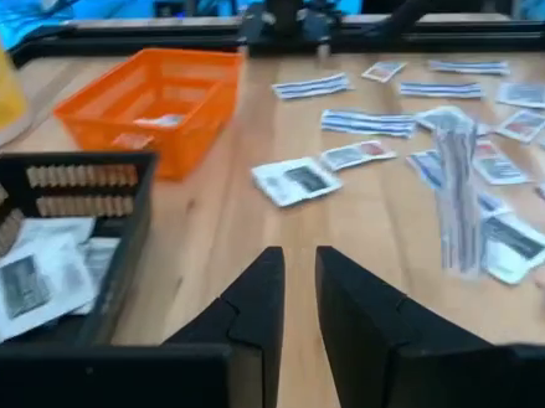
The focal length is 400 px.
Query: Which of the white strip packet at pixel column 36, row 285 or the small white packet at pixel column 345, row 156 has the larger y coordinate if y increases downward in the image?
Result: the white strip packet
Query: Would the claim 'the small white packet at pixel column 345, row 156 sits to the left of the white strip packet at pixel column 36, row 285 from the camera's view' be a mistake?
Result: yes
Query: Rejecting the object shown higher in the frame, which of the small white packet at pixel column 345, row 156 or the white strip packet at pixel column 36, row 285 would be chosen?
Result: the white strip packet
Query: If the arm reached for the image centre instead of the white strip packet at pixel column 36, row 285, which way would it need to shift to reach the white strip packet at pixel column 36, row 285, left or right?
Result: left
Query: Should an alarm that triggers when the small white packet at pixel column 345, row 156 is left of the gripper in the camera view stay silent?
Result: yes
